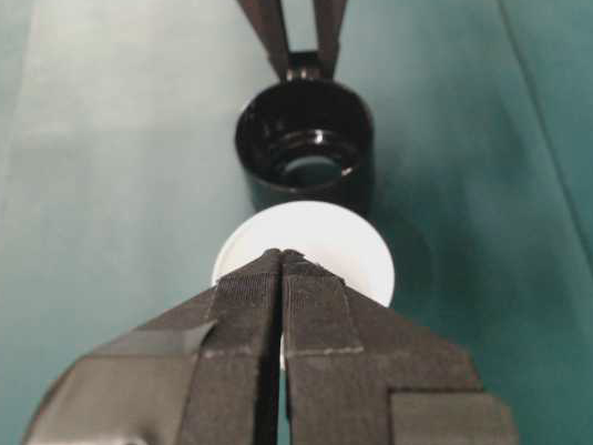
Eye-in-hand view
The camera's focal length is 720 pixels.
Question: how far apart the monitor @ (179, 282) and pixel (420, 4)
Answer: This photo doesn't show any monitor.

Question: Tell me if pixel (452, 168) is nearer to the camera than 200 mm. Return a boolean.
Answer: False

Question: Can you tell if the cup @ (350, 243) is closer to the camera than pixel (571, 171)? Return a boolean.
Answer: True

Question: Now find how far pixel (129, 255) is from pixel (175, 93).
Answer: 123 mm.

